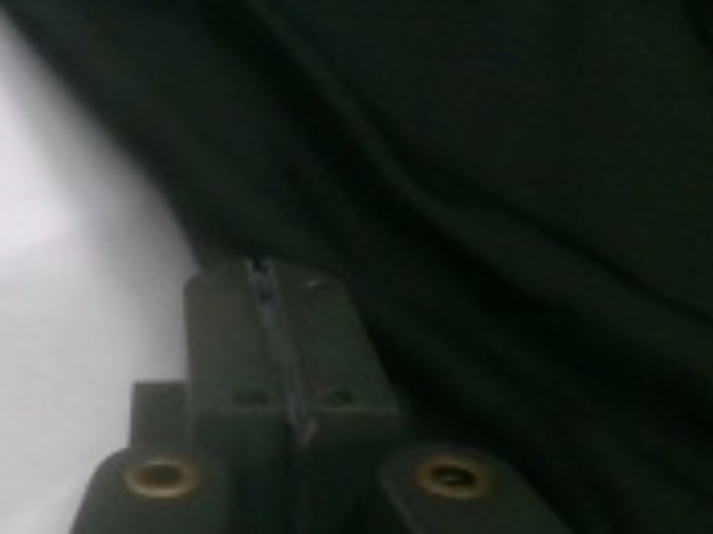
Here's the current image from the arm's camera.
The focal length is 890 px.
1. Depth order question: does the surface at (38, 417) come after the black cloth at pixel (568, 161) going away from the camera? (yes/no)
no
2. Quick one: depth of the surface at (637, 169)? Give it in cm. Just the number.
19.5
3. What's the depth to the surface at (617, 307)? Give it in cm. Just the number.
16.7
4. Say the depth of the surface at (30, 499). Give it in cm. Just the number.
11.7
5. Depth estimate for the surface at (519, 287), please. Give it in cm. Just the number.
16.3
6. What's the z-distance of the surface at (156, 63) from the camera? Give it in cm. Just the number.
15.7
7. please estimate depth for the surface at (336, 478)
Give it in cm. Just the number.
8.0
